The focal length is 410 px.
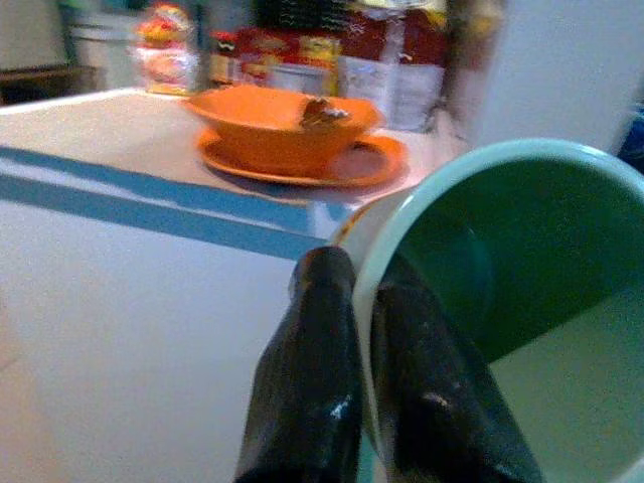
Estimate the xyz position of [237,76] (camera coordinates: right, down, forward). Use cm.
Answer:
(-13.3, -25.2, 64.5)

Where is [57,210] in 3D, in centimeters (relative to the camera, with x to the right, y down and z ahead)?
(-26.7, -2.5, 41.1)

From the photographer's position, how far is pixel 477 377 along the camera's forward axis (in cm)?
6.1

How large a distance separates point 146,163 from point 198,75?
39.5 cm

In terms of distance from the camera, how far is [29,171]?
0.399 meters

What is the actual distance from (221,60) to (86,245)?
0.418 meters

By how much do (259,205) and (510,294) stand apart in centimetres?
24.2

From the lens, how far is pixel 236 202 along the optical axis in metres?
0.353

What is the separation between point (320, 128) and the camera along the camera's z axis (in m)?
0.318

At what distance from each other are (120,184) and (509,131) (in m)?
0.335

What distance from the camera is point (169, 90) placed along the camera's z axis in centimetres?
68.6

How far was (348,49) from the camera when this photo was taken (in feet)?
1.854

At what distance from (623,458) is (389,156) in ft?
1.153

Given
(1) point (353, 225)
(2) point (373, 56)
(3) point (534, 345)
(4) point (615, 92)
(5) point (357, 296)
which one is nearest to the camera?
(5) point (357, 296)

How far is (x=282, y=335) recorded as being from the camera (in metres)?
0.067

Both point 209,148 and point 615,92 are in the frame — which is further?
point 209,148

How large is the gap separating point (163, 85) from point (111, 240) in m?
0.374

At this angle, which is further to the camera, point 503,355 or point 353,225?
point 503,355

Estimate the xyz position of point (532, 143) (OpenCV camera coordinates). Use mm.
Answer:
(40, -18, 77)

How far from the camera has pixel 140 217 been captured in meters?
0.397

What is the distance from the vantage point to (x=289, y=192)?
347 millimetres

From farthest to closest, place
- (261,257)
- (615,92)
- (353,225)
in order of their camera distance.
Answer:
(261,257)
(615,92)
(353,225)

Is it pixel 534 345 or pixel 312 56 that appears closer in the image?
pixel 534 345
